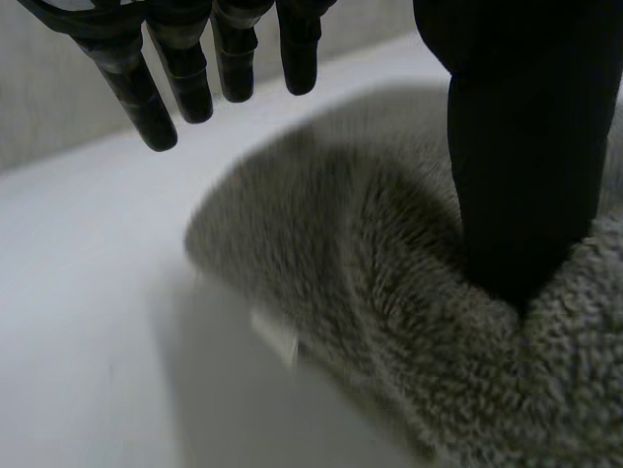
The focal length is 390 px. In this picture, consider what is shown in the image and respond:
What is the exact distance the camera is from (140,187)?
0.457 m

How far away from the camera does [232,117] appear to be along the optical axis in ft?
1.877

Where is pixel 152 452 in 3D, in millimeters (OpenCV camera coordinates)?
(-107, 147, 256)

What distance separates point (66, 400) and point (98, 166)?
33.9 centimetres

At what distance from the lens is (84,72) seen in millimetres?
558

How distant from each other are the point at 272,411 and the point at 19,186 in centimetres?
47.8

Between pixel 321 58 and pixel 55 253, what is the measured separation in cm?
55.7

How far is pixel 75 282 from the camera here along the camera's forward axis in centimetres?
36.3

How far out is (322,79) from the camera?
25.44 inches

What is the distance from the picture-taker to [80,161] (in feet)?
1.788

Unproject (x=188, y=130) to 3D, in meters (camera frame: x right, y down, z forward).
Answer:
(-0.176, -0.148, 0.558)

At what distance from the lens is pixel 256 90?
0.660 meters

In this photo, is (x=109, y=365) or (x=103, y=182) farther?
(x=103, y=182)

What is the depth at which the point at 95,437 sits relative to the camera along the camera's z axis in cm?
26.0

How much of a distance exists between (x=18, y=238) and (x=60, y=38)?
0.296 meters

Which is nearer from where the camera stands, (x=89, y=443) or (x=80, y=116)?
(x=89, y=443)

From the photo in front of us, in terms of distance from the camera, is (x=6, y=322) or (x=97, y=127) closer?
(x=6, y=322)

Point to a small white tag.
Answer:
(276,335)
